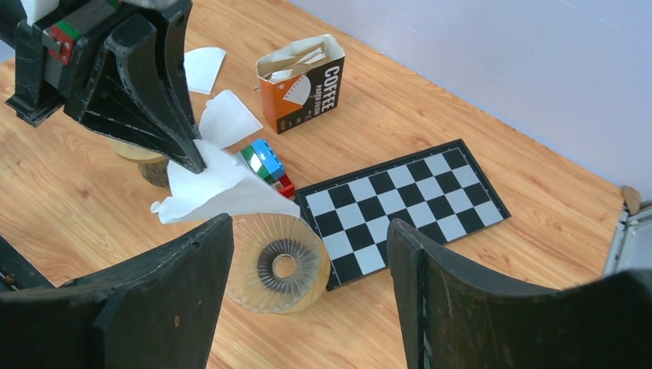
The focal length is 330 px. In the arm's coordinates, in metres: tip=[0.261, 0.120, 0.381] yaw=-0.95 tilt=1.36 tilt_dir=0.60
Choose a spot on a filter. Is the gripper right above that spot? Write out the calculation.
Filter: at (279, 274)
Going straight down, the gripper lands at: (298, 296)
Error right in the picture ≈ -0.021 m
Error up in the picture ≈ 0.025 m
Picture right, in the arm's axes = (cos(yaw), sin(yaw)) = (cos(-0.95), sin(-0.95)) = (0.582, -0.813)
Picture up, in the arm's axes = (-sin(yaw), cos(yaw)) = (0.813, 0.582)
Move = error right × picture right + error up × picture up = -0.021 × (0.582, -0.813) + 0.025 × (0.813, 0.582) = (0.008, 0.032) m
Goal = tip + move = (0.261, 0.120) + (0.008, 0.032) = (0.269, 0.152) m
Length of the move = √(0.008² + 0.032²) = 0.033 m
Lined up (within 0.02 m)? 0.033 ≥ 0.02, so no
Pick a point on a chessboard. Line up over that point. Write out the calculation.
Chessboard: at (428, 188)
Going straight down, the gripper lands at: (298, 296)
Error right in the picture ≈ 0.209 m
Error up in the picture ≈ 0.190 m
Picture right, in the arm's axes = (cos(yaw), sin(yaw)) = (cos(-0.95), sin(-0.95)) = (0.582, -0.813)
Picture up, in the arm's axes = (-sin(yaw), cos(yaw)) = (0.813, 0.582)
Move = error right × picture right + error up × picture up = 0.209 × (0.582, -0.813) + 0.190 × (0.813, 0.582) = (0.276, -0.059) m
Goal = tip + move = (0.261, 0.120) + (0.276, -0.059) = (0.537, 0.061) m
Length of the move = √(0.276² + (-0.059)²) = 0.282 m
Lined up before the move (within 0.02 m)? 0.282 ≥ 0.02, so no
